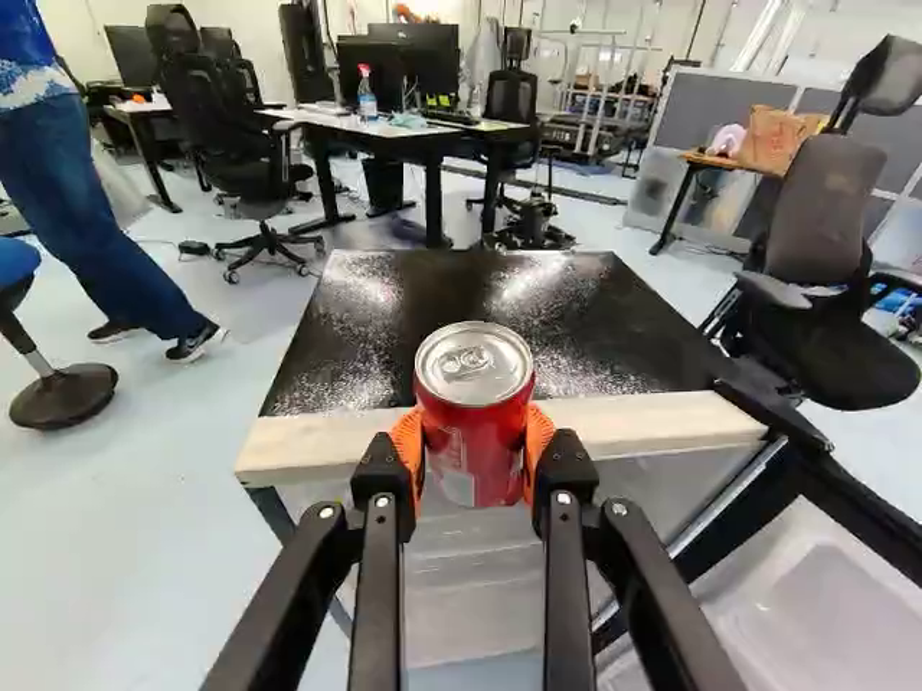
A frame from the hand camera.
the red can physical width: 0.047 m
